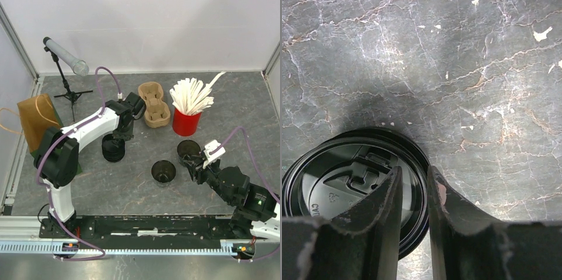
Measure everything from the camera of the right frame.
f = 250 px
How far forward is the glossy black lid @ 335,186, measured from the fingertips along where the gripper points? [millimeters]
8 millimeters forward.
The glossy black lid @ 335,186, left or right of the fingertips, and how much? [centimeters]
Probably 5.6 centimeters to the left.
